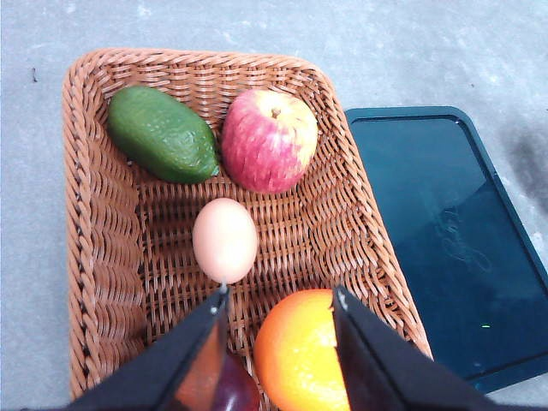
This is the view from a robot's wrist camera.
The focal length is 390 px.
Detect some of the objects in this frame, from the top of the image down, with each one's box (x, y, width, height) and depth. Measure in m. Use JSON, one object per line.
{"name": "brown wicker basket", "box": [63, 49, 367, 347], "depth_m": 0.257}
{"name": "green avocado", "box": [108, 86, 111, 97], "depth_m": 0.259}
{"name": "red apple", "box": [221, 90, 97, 103], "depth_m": 0.261}
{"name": "dark teal tray", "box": [346, 107, 202, 285], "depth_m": 0.348}
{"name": "brown egg", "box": [193, 198, 65, 85], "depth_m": 0.252}
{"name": "orange fruit", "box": [254, 289, 96, 122], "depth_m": 0.214}
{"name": "dark red fruit", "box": [211, 350, 49, 61], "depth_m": 0.201}

